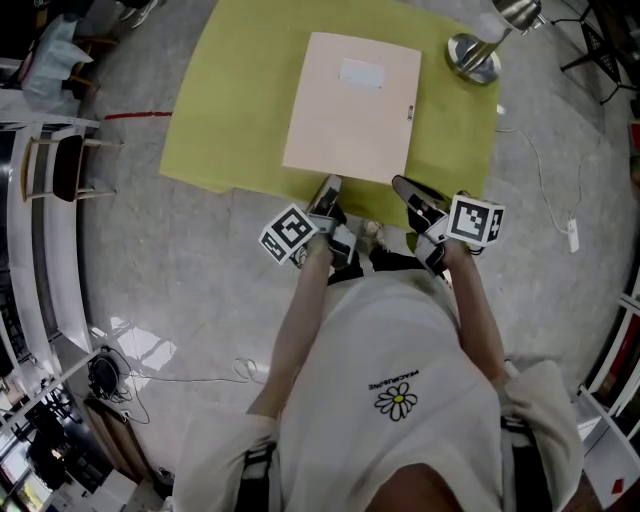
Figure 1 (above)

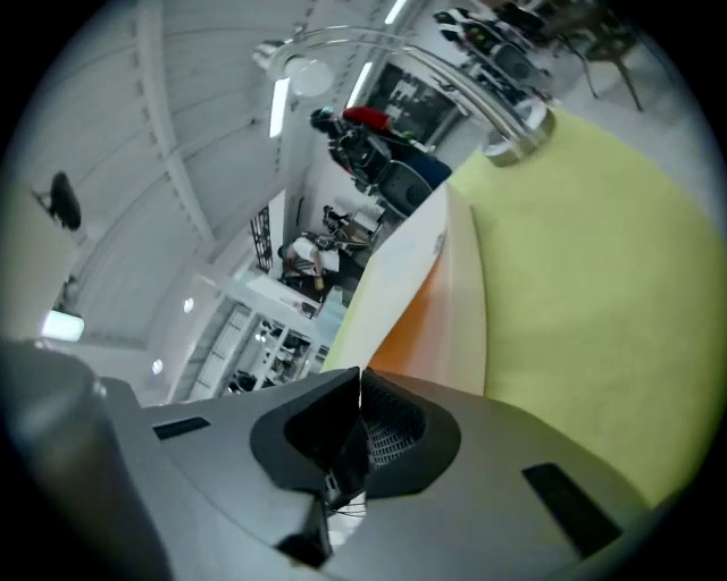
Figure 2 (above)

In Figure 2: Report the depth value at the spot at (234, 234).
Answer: 2.38 metres
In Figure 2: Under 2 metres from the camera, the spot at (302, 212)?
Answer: No
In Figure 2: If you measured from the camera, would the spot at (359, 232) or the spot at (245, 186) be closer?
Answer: The spot at (245, 186)
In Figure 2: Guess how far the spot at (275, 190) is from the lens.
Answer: 2.86 metres
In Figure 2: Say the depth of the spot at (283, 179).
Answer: 2.99 metres
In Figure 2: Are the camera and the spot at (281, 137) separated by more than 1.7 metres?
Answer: Yes
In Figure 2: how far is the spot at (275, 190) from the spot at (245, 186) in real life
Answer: 0.66 metres
